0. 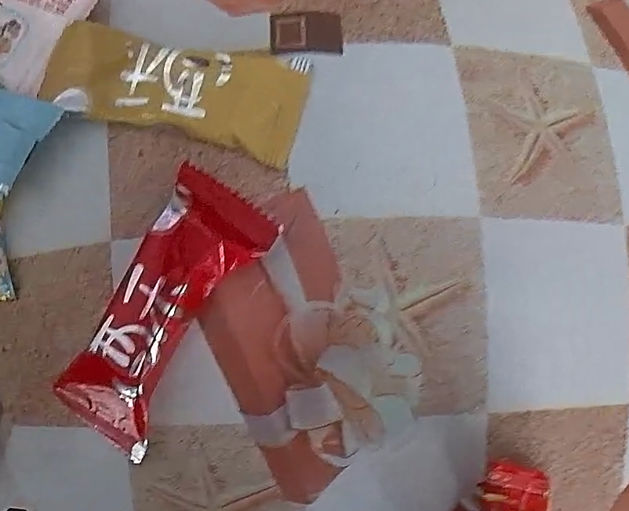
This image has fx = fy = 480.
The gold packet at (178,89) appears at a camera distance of 186 millimetres.
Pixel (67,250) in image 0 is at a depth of 180 millimetres.
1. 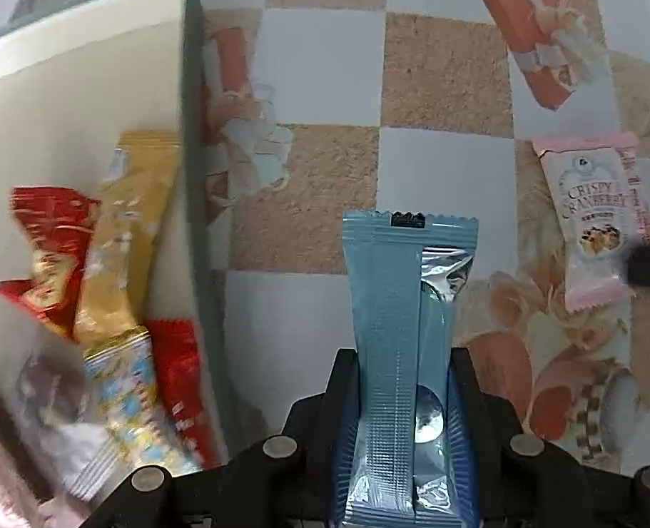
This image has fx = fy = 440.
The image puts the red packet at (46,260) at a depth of 158 millimetres.
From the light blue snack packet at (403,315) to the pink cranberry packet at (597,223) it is 112 millimetres.
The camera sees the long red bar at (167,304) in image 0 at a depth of 164 millimetres.
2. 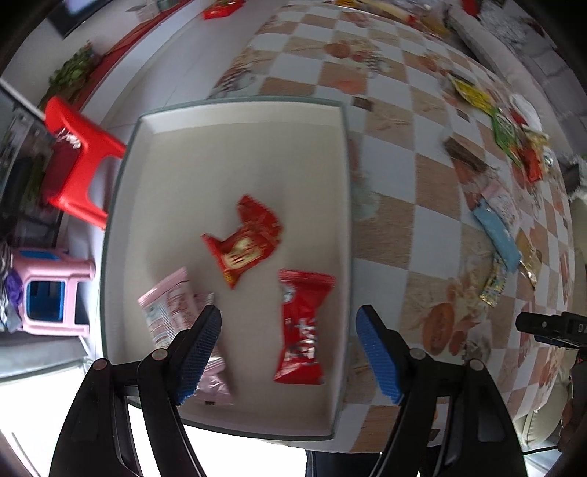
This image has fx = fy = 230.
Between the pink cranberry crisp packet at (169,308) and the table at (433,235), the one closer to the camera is the pink cranberry crisp packet.
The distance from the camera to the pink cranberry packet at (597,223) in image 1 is 162 millimetres.
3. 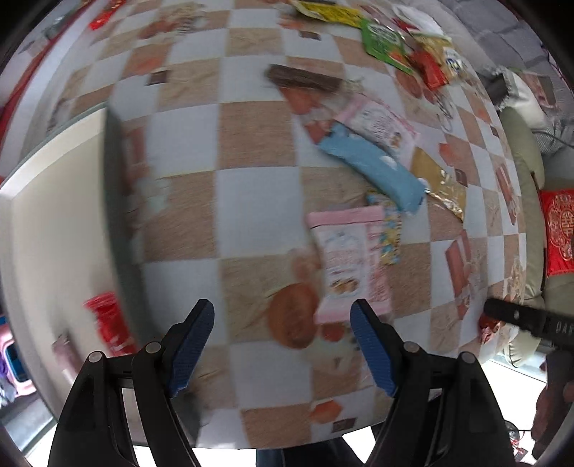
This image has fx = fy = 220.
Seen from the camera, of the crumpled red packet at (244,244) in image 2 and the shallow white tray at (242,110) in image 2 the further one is the shallow white tray.
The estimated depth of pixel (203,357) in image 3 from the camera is 152 millimetres.
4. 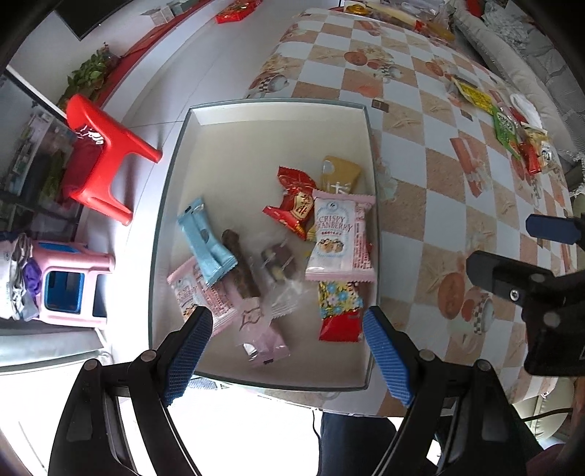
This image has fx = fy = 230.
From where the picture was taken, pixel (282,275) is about 191 millimetres away.
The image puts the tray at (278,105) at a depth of 222 millimetres.
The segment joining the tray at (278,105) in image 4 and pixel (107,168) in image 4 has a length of 870 millimetres.
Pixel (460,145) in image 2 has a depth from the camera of 196 millimetres.
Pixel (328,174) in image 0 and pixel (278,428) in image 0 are 97 millimetres apart.
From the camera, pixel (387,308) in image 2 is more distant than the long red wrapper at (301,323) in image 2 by 24 millimetres.
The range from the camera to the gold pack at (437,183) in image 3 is 171 millimetres.
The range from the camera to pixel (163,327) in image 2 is 146 millimetres.
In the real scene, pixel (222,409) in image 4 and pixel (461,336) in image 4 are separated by 888 millimetres, point to point.
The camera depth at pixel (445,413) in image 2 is 158 millimetres.
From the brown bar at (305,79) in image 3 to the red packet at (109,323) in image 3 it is 260 millimetres.
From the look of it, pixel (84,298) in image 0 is 178 millimetres from the camera.
